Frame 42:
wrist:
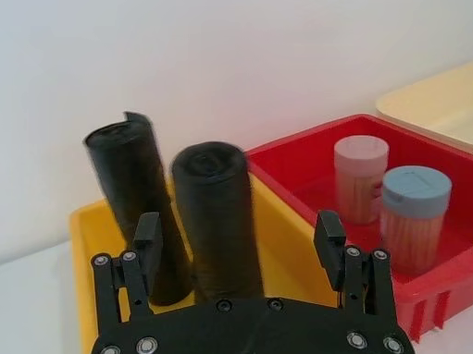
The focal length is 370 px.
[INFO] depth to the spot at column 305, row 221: 31 cm
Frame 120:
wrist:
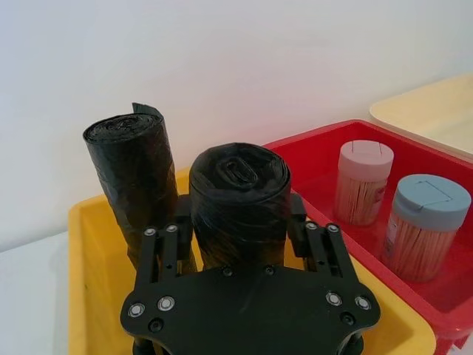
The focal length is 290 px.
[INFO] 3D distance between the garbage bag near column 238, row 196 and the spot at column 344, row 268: 6 cm
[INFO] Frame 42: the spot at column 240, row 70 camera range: 46 cm
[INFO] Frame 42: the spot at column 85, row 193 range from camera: 42 cm
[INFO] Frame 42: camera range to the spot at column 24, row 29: 34 cm
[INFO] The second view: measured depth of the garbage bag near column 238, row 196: 13 cm
